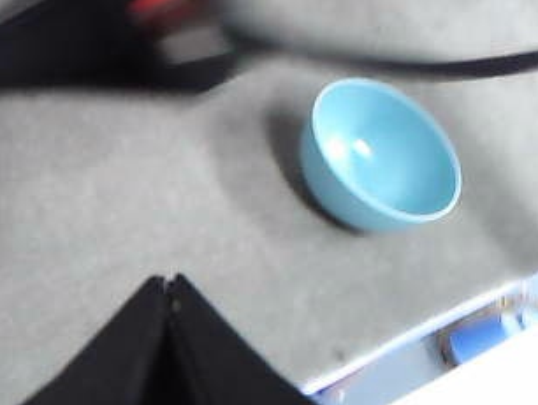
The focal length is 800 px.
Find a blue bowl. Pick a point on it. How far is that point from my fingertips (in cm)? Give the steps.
Where the fingertips would meet: pixel (172, 332), depth ≈ 12.3 cm
Blue bowl: pixel (382, 169), depth ≈ 61.2 cm
Ahead = object depth − fingertip depth = 61.2 − 12.3 = 48.9 cm
Right of the fingertips ≈ 16.5 cm
Down from the fingertips ≈ -0.7 cm
Straight-line distance = √(ahead² + right² + down²) = √(48.9² + 16.5² + (-0.7)²) = 51.6 cm
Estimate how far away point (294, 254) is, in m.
0.551
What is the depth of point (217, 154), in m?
0.576
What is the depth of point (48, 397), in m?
0.091
